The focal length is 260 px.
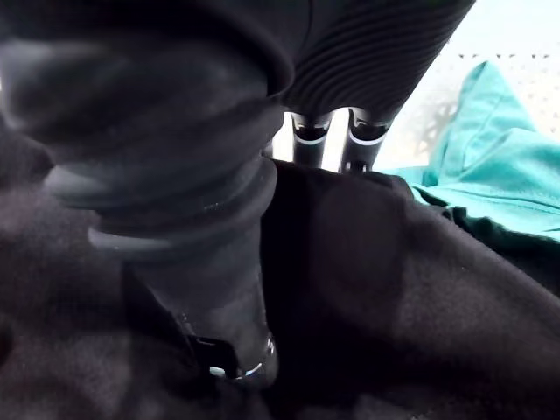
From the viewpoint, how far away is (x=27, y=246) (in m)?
0.086

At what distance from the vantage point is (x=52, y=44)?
29 millimetres

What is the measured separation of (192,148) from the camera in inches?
1.90

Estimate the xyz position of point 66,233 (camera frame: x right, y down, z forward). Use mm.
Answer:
(-69, 4, 87)

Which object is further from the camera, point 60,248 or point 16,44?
point 60,248

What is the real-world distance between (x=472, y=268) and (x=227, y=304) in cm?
7.0

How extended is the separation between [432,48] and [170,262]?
7.9 centimetres

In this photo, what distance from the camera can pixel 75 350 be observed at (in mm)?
83

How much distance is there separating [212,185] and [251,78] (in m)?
0.023

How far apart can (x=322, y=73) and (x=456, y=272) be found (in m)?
0.067

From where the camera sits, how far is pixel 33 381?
0.079 m

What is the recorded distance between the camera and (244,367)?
0.073 metres

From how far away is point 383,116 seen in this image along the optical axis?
0.099m

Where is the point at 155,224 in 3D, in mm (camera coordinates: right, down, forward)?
(-25, 1, 57)

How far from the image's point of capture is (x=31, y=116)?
35 millimetres

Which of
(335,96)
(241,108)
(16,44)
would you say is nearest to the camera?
(16,44)

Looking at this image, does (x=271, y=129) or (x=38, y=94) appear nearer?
(x=38, y=94)

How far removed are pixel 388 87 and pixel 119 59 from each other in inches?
2.66

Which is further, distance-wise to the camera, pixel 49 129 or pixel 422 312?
pixel 422 312

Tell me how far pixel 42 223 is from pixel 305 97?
0.317ft

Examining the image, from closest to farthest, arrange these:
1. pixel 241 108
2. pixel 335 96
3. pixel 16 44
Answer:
pixel 16 44
pixel 241 108
pixel 335 96

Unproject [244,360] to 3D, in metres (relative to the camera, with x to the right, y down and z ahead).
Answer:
(-0.008, 0.038, 0.072)

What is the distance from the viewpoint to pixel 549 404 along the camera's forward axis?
0.215ft
